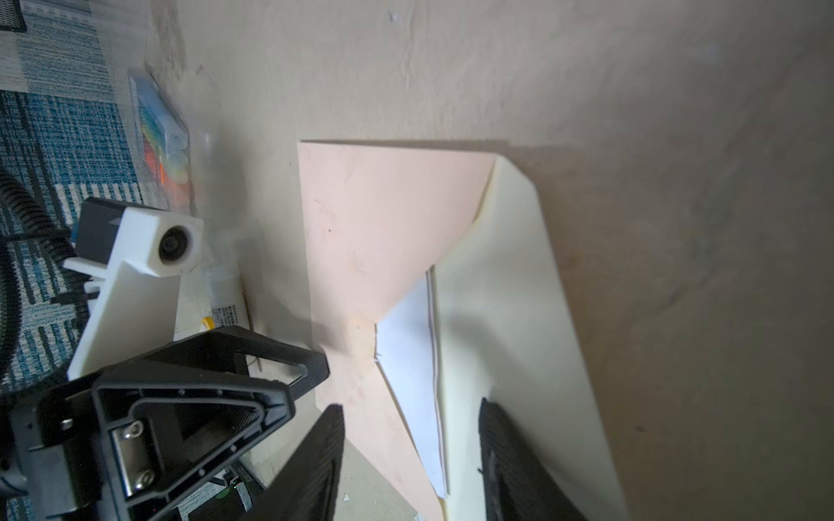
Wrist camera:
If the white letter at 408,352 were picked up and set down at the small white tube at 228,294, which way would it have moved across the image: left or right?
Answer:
Left
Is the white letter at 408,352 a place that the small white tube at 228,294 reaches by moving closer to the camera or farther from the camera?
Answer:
Closer
